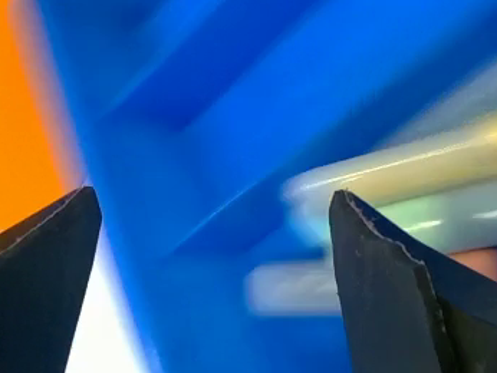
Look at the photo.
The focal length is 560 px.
How far past the fingertips, in the pointing direction, is the tray near 252,75 in m?
Answer: roughly 0.140 m
Tell me the sideways distance I'd have to cover to line up with the tray near 252,75. [m]
Answer: right by 0.013 m
